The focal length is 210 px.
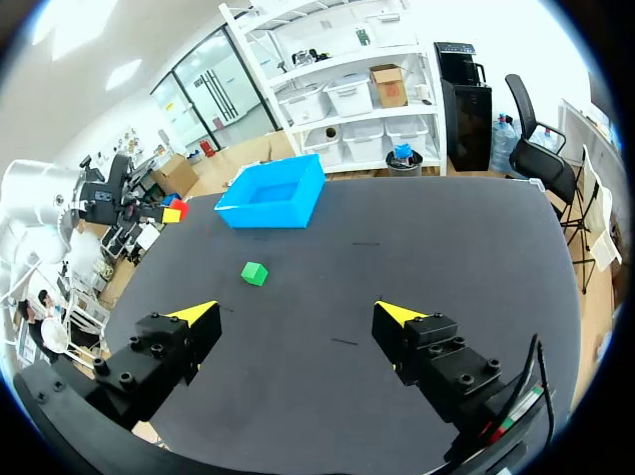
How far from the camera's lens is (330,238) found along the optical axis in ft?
1.232

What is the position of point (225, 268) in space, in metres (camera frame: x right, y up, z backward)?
(-0.192, -0.067, -0.415)

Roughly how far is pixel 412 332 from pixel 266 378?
25.7cm

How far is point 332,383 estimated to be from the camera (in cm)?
21.6

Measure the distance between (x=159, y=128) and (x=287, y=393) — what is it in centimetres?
551.8

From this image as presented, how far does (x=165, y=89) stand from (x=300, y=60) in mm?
4081

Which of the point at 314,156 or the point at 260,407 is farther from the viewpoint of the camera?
the point at 314,156

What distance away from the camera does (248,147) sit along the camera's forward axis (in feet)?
10.149

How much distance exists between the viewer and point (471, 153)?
119.1 centimetres

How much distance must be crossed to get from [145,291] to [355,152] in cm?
150.2

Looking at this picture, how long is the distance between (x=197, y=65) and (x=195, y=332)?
4.511m

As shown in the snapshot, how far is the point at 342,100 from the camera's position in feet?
3.654

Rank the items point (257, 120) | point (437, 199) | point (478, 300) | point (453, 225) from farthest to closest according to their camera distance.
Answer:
point (257, 120), point (437, 199), point (453, 225), point (478, 300)

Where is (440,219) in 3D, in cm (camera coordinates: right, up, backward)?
(20.9, 2.9, -31.6)

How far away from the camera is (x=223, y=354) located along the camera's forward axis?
284 millimetres

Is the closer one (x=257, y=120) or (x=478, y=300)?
(x=478, y=300)

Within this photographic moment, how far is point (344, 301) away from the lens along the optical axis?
289 mm

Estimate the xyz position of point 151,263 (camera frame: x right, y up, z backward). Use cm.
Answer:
(-55.2, -9.3, -54.8)

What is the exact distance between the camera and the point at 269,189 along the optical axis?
55.7 centimetres

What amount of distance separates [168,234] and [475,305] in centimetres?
85.8

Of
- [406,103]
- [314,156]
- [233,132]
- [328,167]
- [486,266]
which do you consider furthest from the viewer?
[233,132]

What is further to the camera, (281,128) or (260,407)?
(281,128)

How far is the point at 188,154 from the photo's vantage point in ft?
12.710
